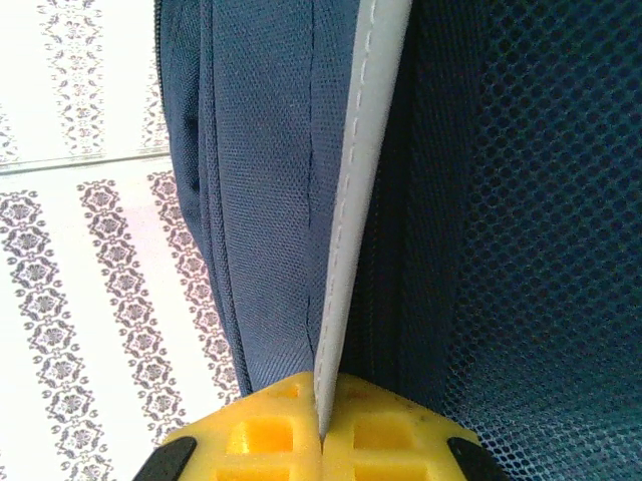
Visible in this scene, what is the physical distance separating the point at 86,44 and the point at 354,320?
61.8 centimetres

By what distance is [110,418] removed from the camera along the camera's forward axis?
0.68 m

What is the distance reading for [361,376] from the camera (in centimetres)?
9.1

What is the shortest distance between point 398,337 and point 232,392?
0.78 meters

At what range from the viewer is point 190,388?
29.78 inches

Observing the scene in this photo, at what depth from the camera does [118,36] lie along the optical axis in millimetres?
534

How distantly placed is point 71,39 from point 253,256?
0.58 metres

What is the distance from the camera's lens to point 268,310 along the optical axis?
109 millimetres

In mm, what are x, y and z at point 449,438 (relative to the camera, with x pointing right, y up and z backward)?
(21, -31, -63)

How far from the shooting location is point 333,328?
0.214 ft

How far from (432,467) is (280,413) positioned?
1.09 inches

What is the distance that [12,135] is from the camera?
0.64 m

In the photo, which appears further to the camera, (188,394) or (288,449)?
(188,394)

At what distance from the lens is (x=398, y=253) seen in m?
0.08

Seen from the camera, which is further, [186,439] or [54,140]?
[54,140]

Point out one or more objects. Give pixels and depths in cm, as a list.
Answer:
- grey-white trim strip (351, 230): 5.9 cm

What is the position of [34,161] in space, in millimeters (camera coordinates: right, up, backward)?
(-536, 155, -730)

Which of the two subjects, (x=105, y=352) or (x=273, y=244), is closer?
(x=273, y=244)
